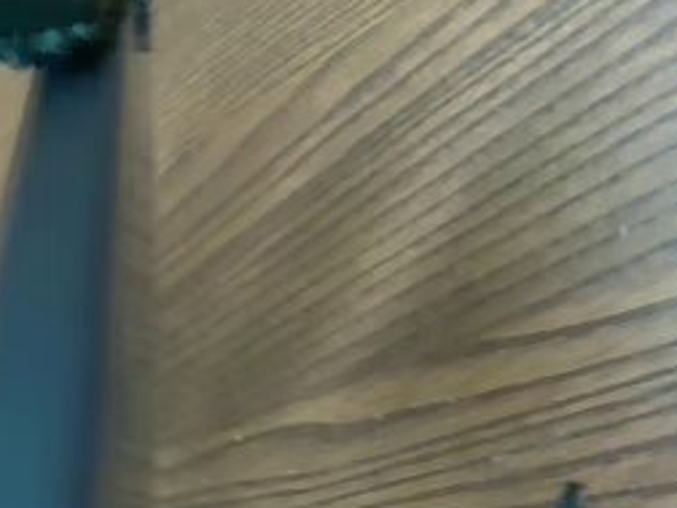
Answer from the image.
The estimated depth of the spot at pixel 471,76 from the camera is 275 millimetres.
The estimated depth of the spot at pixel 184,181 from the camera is 352 millimetres.
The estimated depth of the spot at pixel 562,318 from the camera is 235 millimetres.
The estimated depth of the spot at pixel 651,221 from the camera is 228 millimetres.
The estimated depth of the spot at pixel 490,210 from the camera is 258 millimetres.
